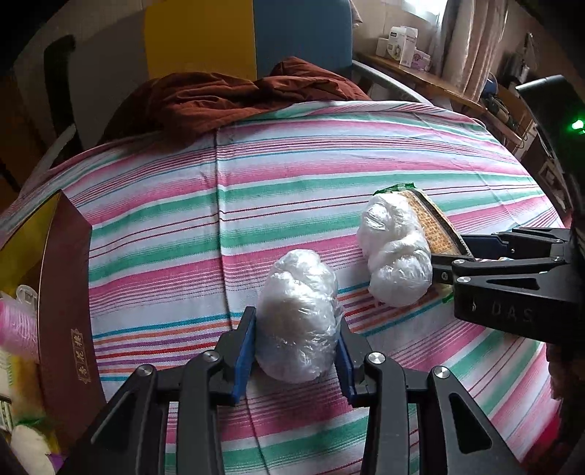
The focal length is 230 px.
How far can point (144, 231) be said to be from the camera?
5.95 inches

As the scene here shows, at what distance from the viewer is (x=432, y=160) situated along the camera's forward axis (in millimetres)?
236

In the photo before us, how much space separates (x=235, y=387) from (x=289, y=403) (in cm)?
4.9

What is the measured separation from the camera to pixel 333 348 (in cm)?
9.4

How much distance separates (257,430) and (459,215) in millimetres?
256

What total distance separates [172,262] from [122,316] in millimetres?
53

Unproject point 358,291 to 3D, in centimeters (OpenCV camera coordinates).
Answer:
(4.3, 2.3, 13.7)

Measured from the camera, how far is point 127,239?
14.7 cm

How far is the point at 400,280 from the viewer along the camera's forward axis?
4.36 inches

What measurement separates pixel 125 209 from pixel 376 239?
0.211m

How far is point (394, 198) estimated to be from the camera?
0.447ft

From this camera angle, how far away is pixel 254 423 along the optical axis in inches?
3.60

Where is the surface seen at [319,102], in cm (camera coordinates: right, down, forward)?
(4.0, -22.0, 26.5)

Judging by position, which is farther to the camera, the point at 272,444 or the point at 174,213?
the point at 174,213

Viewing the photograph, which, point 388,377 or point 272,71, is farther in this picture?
point 272,71

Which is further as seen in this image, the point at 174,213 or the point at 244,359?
the point at 174,213

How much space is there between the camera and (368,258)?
5.33 inches
